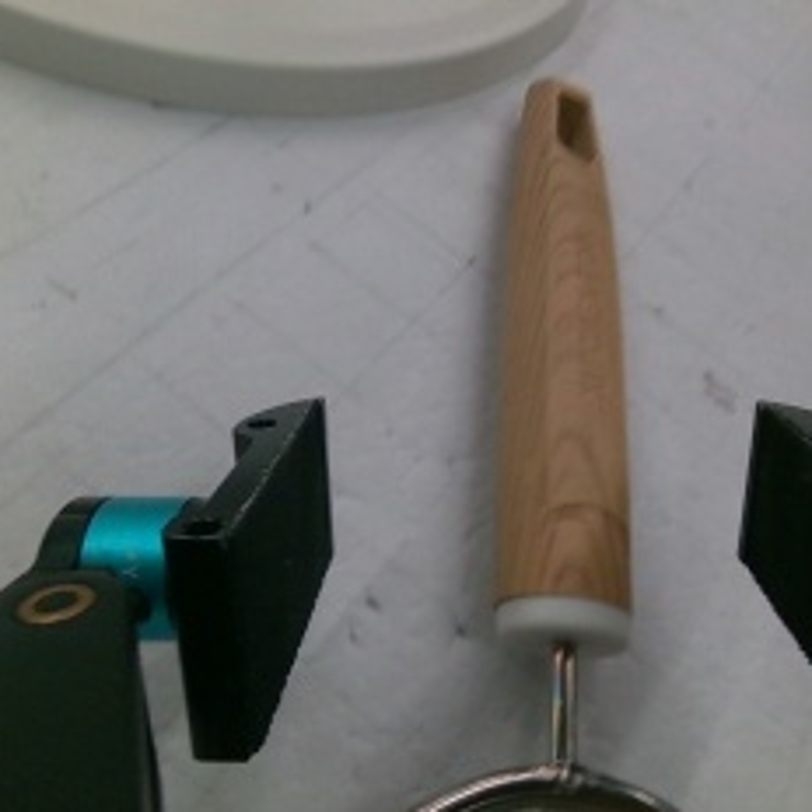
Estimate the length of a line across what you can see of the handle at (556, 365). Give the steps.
Actual span ≈ 1.9 cm
Opposite edges: (505, 365), (621, 365)
Apparent span = 621 - 505 = 116 px
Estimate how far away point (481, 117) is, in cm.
17.3
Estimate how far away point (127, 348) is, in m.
0.124
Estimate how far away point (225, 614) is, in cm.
6.4
